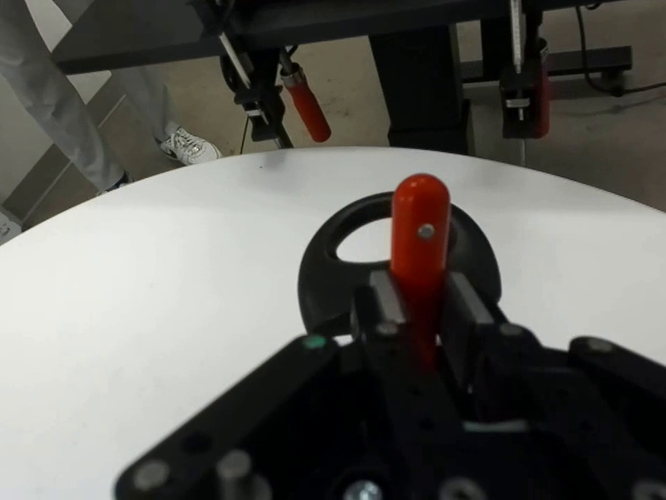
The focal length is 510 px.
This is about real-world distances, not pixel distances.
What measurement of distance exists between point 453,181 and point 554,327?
0.412 ft

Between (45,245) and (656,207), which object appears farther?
(656,207)

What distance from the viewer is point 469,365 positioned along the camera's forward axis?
133 mm

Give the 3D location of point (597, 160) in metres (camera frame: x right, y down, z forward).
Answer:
(0.660, -0.224, 1.284)

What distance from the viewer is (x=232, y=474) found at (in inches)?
3.38

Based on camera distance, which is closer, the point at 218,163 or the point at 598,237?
the point at 598,237

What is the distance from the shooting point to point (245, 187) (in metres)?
0.422

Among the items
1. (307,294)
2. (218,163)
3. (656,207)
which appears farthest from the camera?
(656,207)

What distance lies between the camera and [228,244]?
39.4 centimetres

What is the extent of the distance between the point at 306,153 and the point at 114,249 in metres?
0.182

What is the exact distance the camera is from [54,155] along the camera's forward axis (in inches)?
72.99

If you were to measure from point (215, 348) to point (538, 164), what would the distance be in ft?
3.914

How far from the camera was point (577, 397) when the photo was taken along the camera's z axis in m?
0.098

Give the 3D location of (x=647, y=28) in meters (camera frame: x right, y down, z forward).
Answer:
(0.897, -0.633, 1.472)

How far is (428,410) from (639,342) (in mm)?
224

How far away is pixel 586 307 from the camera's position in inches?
11.24

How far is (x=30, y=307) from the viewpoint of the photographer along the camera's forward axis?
0.422m
